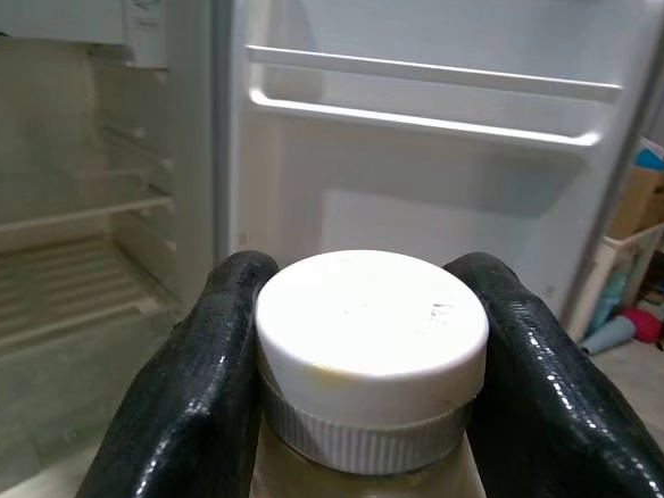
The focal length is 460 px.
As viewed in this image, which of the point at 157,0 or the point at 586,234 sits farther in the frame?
the point at 157,0

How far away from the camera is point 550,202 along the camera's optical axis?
1.534 ft

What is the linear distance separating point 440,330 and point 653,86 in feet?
1.331

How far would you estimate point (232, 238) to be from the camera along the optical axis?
487mm

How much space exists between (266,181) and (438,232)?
7.70 inches

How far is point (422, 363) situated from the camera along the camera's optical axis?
2.38 inches

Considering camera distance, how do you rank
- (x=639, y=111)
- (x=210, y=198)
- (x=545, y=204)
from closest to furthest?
1. (x=639, y=111)
2. (x=545, y=204)
3. (x=210, y=198)

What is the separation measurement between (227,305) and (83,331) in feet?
2.117

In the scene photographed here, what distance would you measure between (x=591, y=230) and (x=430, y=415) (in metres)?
0.422

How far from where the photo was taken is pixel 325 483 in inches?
2.73

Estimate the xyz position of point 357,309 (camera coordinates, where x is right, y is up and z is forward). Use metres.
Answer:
(0.004, -0.009, 0.070)

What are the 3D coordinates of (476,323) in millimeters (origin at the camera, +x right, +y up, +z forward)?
(21, -11, 67)

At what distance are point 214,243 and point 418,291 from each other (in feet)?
1.855

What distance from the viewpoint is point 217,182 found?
0.570 meters

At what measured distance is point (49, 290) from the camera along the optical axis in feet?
2.212

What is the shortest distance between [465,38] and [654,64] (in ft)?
0.492

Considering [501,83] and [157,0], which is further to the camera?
[157,0]

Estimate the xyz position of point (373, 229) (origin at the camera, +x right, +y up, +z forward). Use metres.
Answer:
(0.047, 0.023, 0.530)

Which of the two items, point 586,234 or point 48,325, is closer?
point 586,234

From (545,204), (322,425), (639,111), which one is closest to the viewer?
(322,425)

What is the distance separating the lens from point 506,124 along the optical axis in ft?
1.367

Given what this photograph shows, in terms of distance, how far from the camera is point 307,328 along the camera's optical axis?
6.6 centimetres

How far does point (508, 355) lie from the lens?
0.223 feet
